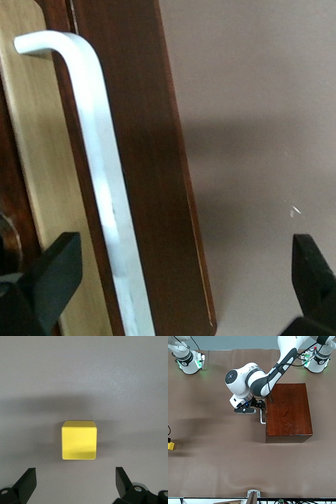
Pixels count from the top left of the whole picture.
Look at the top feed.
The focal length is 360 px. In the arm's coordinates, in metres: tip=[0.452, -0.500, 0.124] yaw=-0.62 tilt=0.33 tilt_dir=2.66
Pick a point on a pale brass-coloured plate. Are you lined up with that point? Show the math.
Pale brass-coloured plate: pixel (35, 170)
Going straight down, the gripper lands at: (251, 172)
Error right in the picture ≈ -0.055 m
Error up in the picture ≈ 0.043 m
Picture right, in the arm's axes = (cos(yaw), sin(yaw)) = (cos(-0.62), sin(-0.62)) = (0.814, -0.581)
Picture up, in the arm's axes = (-sin(yaw), cos(yaw)) = (0.581, 0.814)
Move = error right × picture right + error up × picture up = -0.055 × (0.814, -0.581) + 0.043 × (0.581, 0.814) = (-0.020, 0.067) m
Target = tip + move = (0.452, -0.500) + (-0.020, 0.067) = (0.432, -0.433) m
Distance to move = √((-0.020)² + 0.067²) = 0.070 m
Lined up (within 0.02 m)? 0.070 ≥ 0.02, so no
